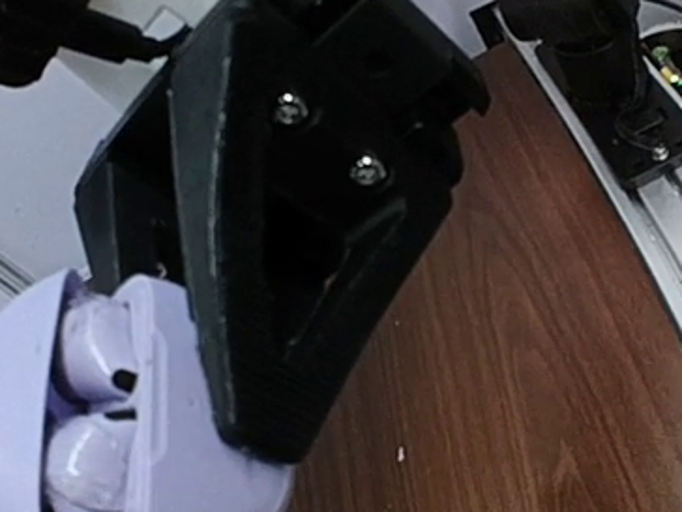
> Distance between the spot at pixel column 405, row 507 and the spot at pixel column 658, row 499 please
Measure in cm. Just the number.
14.8
> Looking at this photo, what's the depth of the spot at pixel column 465, row 212, in cm? Just the number.
47.6
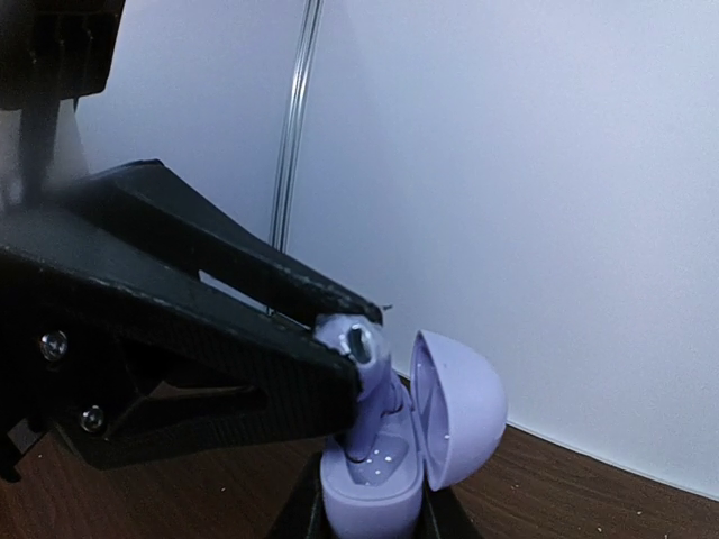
> Distance between the spot at pixel column 88, row 450 and the spot at pixel column 70, row 69 please
Measure in cm. Just the number.
9.1
> Looking at this photo, what's the depth of the spot at pixel column 75, row 492, in cm? Just the number.
28.9
